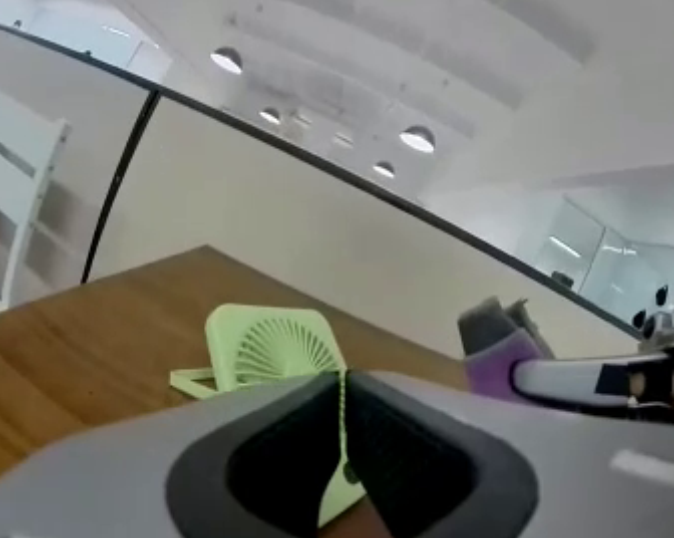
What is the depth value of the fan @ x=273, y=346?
about 22.5 cm
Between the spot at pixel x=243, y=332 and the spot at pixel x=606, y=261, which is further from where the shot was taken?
the spot at pixel x=606, y=261
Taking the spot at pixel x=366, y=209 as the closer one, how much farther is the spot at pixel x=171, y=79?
about 375.1 cm
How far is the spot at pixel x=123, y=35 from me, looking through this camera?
about 365.1 cm
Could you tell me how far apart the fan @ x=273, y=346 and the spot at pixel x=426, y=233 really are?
about 49.5 cm
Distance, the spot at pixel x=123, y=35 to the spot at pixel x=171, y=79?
about 122.0 cm
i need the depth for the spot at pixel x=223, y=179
about 61.1 cm
